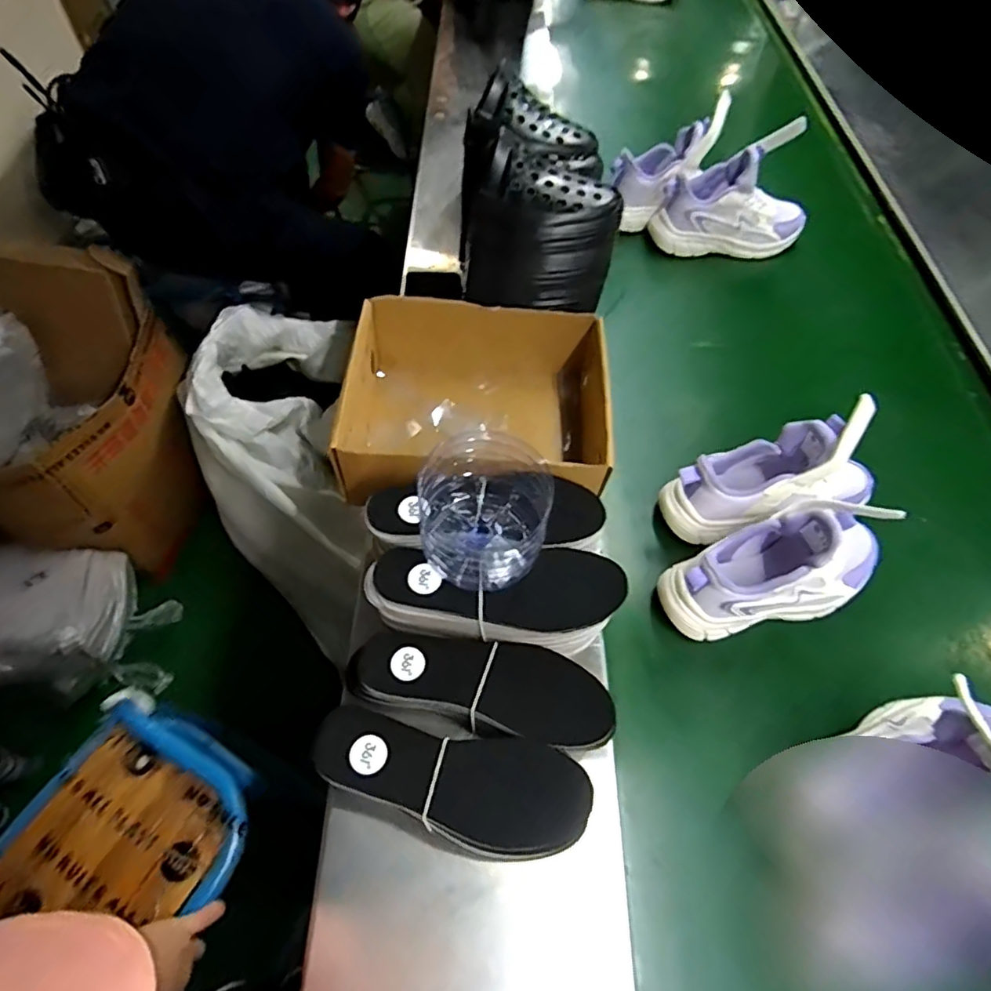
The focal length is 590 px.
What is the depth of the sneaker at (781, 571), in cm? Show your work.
Opposite edges: (667, 618), (874, 534)
True span across the view ≈ 21.7 cm
Span in pixels = sqrt((874 - 667)^2 + (618 - 534)^2) = 223 px
Depth = focal length * true span / span in pixels = 590 * 21.7 / 223 = 57.4 cm
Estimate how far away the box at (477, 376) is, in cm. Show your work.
Opposite edges: (337, 401), (610, 401)
True span across the view ≈ 30.2 cm
Span in pixels = 610 - 337 = 273 px
Depth = focal length * true span / span in pixels = 590 * 30.2 / 273 = 65.3 cm
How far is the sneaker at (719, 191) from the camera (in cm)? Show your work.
Opposite edges: (656, 247), (805, 118)
True span across the view ≈ 30.4 cm
Span in pixels = sqrt((805 - 656)^2 + (247 - 118)^2) = 197 px
Depth = focal length * true span / span in pixels = 590 * 30.4 / 197 = 91.0 cm
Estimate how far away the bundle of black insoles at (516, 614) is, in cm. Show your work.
Opposite edges: (365, 571), (620, 607)
True span across the view ≈ 22.3 cm
Span in pixels = sqrt((620 - 365)^2 + (607 - 571)^2) = 258 px
Depth = focal length * true span / span in pixels = 590 * 22.3 / 258 = 51.0 cm
